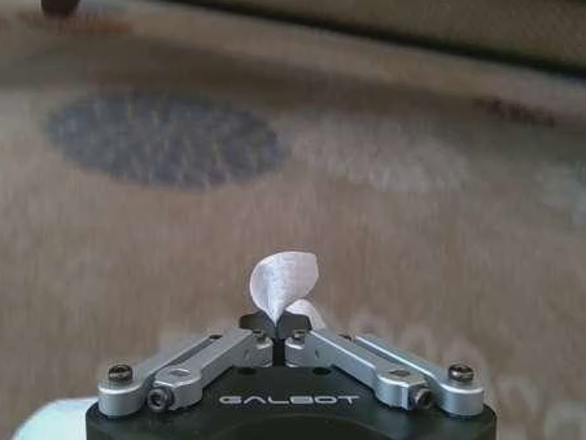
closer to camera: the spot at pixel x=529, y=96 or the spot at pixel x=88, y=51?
spot at pixel x=88, y=51
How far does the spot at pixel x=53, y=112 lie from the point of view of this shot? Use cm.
70.1
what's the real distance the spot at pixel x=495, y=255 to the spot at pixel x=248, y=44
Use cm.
90.3
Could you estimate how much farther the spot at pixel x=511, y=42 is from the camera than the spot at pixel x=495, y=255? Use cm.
111.6
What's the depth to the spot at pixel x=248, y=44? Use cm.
127.7
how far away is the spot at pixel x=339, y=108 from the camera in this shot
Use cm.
96.0
